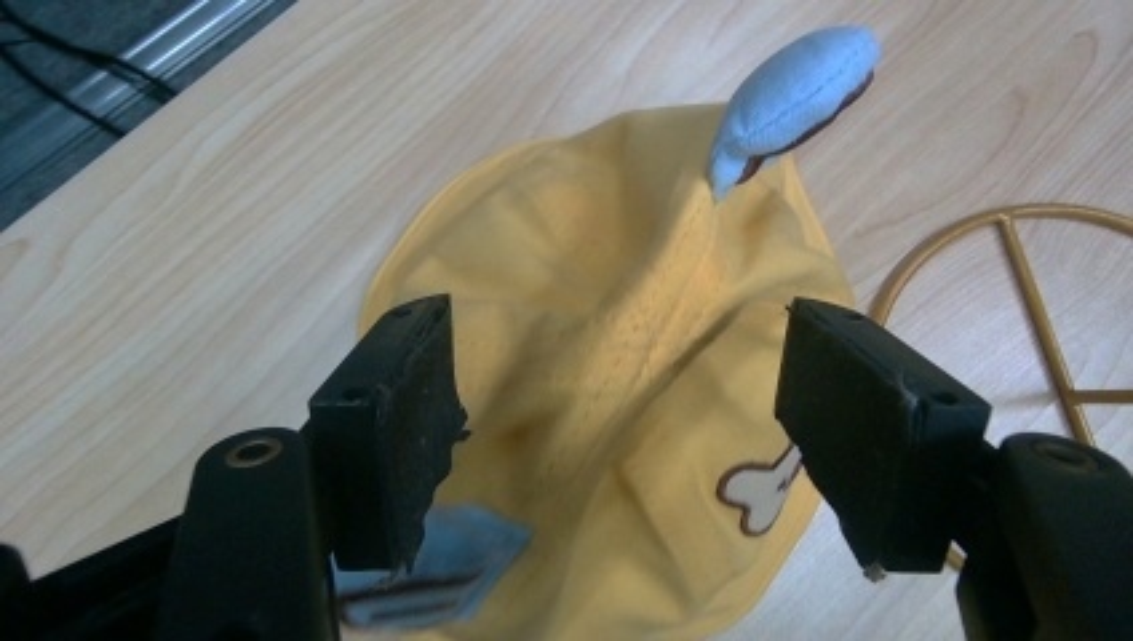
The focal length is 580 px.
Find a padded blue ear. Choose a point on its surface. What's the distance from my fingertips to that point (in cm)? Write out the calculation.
Where the fingertips would meet: pixel (619, 354), depth ≈ 11.2 cm
Padded blue ear: pixel (792, 102), depth ≈ 10.1 cm
Ahead = object depth − fingertip depth = 10.1 − 11.2 = -1.1 cm
Right of the fingertips ≈ 2.9 cm
Down from the fingertips ≈ -4.5 cm
Distance = √(ahead² + right² + down²) = √((-1.1)² + 2.9² + (-4.5)²) = 5.5 cm
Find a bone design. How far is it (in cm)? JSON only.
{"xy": [760, 487], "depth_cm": 15.3}
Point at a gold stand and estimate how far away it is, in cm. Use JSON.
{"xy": [1027, 292], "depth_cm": 23.3}
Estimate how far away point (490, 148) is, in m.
0.25
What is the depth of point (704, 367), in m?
0.14
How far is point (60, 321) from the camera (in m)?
0.25
